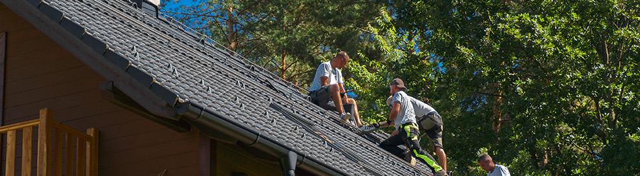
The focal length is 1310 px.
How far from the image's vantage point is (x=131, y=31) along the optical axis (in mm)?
12162

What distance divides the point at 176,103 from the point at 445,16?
73.2 ft

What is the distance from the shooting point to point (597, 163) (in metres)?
28.6

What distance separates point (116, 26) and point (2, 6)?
1090 millimetres

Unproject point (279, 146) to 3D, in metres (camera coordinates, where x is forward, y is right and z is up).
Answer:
(10.23, -0.31, -0.45)

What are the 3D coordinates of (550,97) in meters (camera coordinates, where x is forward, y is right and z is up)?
(28.80, 5.10, -0.22)

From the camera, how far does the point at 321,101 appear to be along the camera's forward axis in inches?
672

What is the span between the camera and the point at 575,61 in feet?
95.1

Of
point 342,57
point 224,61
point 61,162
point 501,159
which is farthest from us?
point 501,159

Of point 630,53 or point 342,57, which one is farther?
point 630,53

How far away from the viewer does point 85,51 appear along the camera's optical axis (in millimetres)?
10007

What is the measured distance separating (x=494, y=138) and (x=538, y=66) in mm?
1936

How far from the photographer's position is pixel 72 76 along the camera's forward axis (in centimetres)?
1144

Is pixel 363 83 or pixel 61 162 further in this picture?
pixel 363 83

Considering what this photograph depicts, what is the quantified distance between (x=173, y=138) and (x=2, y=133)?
135cm

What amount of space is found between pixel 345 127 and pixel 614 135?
13.3 m

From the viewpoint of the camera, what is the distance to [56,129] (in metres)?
10.2

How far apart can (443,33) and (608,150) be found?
517 cm

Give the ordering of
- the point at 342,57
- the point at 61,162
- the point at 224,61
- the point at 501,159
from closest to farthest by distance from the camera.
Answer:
the point at 61,162 < the point at 224,61 < the point at 342,57 < the point at 501,159

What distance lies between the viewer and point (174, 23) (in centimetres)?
1536

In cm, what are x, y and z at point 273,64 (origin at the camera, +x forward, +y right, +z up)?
(3726, -131, 67)

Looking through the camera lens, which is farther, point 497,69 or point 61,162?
point 497,69

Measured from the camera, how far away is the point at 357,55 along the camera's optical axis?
1413 inches
